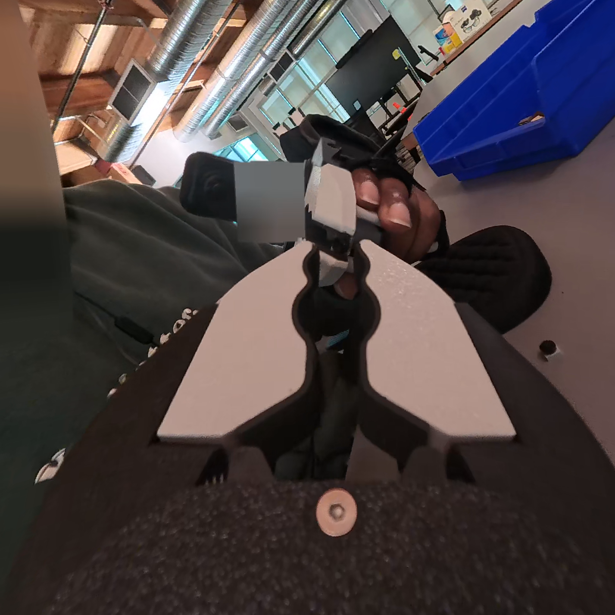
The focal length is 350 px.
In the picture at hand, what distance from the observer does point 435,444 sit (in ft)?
0.212

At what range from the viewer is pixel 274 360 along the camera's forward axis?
8.1 centimetres

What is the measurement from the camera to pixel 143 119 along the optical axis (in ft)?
13.095

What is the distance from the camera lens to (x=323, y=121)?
143.1 centimetres

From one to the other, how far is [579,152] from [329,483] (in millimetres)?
389

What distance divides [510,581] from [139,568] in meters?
0.047

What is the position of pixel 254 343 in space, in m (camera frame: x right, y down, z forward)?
(-0.012, 0.008, 0.085)

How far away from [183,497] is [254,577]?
0.60 inches

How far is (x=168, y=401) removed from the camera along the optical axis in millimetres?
74

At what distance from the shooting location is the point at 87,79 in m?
3.822

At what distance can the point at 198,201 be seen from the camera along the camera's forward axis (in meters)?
0.243

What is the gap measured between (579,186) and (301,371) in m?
0.316

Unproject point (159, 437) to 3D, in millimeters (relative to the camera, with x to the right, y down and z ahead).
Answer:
(-26, 23, 69)

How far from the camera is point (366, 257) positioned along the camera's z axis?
0.368ft

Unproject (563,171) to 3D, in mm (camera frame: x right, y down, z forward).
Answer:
(243, -129, 296)

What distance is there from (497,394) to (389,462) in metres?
0.170

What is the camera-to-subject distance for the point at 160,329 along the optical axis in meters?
0.285
